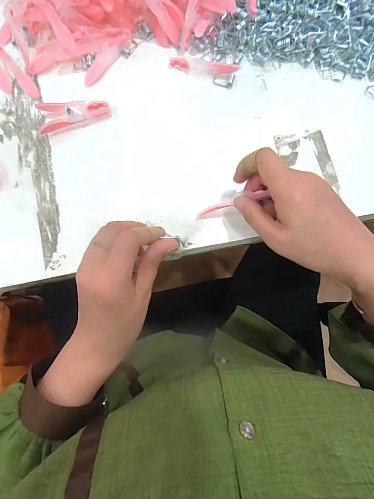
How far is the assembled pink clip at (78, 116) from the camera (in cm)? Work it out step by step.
Opposite edges: (41, 112), (111, 108)
Actual size ~ 7.7 cm
Apparent size = sqrt((111 - 41)**2 + (112 - 108)**2) = 70 px
Focal length ~ 270 px
Depth = focal length * actual size / apparent size = 270 * 7.7 / 70 = 29.7 cm
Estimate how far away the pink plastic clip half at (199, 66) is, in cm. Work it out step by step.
Opposite edges: (168, 62), (235, 72)
Actual size ~ 7.8 cm
Apparent size = sqrt((235 - 168)**2 + (72 - 62)**2) = 68 px
Depth = focal length * actual size / apparent size = 270 * 7.8 / 68 = 31.0 cm
